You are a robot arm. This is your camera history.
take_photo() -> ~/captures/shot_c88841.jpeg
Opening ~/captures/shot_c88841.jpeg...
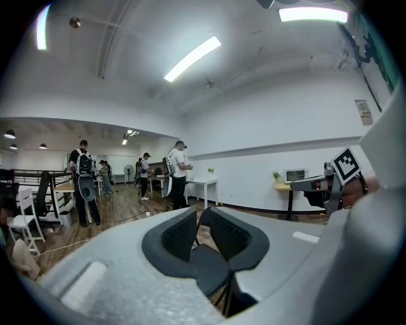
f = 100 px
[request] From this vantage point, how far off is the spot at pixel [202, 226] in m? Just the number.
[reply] 1.62
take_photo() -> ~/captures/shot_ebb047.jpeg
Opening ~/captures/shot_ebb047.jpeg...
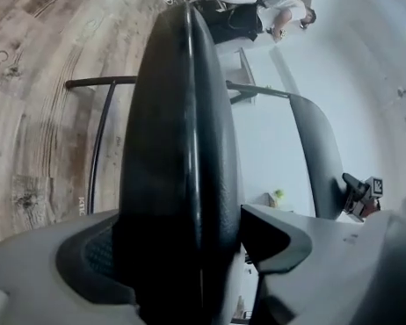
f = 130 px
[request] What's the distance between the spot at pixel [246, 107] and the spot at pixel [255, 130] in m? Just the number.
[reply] 0.45
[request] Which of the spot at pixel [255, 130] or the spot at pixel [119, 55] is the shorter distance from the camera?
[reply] spot at pixel [119, 55]
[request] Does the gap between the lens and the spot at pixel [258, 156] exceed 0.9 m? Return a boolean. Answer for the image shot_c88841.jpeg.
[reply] True
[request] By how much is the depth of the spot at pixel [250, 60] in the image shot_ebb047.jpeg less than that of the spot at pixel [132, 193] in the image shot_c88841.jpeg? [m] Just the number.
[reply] 1.76
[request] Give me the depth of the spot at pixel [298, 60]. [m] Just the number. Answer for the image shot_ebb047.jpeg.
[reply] 1.75
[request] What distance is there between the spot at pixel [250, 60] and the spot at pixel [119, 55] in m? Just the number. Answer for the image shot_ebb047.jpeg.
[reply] 2.66
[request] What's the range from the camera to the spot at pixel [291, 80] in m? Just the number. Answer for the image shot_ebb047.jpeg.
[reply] 1.82
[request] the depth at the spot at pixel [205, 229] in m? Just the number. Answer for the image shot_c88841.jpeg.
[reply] 1.54
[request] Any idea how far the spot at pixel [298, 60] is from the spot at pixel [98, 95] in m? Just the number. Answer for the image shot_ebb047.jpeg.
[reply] 3.02
